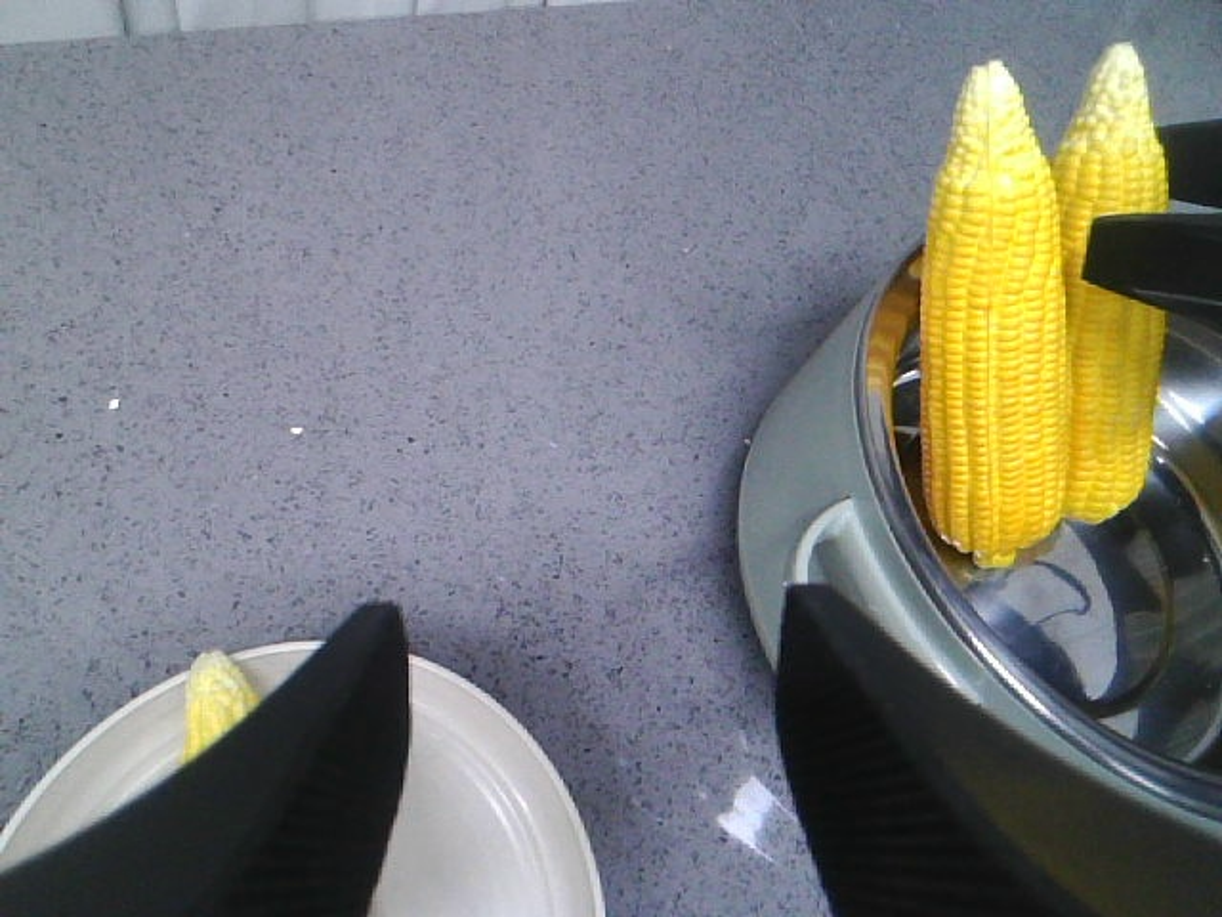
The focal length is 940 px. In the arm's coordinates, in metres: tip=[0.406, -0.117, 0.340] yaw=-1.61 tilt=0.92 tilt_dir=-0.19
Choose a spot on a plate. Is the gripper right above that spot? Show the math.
Plate: pixel (489, 841)
Spot straight below the gripper: (429, 854)
Gap right in the image ≈ 0.021 m
Gap up in the image ≈ 0.004 m
Image right, in the arm's axes = (cos(yaw), sin(yaw)) = (cos(-1.61), sin(-1.61)) = (-0.039, -0.999)
Image up, in the arm's axes = (-sin(yaw), cos(yaw)) = (0.999, -0.039)
Move = gap right · image right + gap up · image up = 0.021 · (-0.039, -0.999) + 0.004 · (0.999, -0.039) = (0.003, -0.021) m
New position = tip + move = (0.406, -0.117) + (0.003, -0.021) = (0.409, -0.138) m
Length of the move = √(0.003² + (-0.021)²) = 0.021 m
Lined up (within 0.02 m)? 0.021 ≥ 0.02, so no
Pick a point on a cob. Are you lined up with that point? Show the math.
Cob: pixel (995, 400)
Spot straight below the gripper: (429, 854)
Gap right in the image ≈ 0.175 m
Gap up in the image ≈ 0.137 m
Image right, in the arm's axes = (cos(yaw), sin(yaw)) = (cos(-1.61), sin(-1.61)) = (-0.039, -0.999)
Image up, in the arm's axes = (-sin(yaw), cos(yaw)) = (0.999, -0.039)
Move = gap right · image right + gap up · image up = 0.175 · (-0.039, -0.999) + 0.137 · (0.999, -0.039) = (0.130, -0.180) m
New position = tip + move = (0.406, -0.117) + (0.130, -0.180) = (0.536, -0.297) m
Length of the move = √(0.130² + (-0.180)²) = 0.222 m
Lined up (within 0.02 m)? 0.222 ≥ 0.02, so no
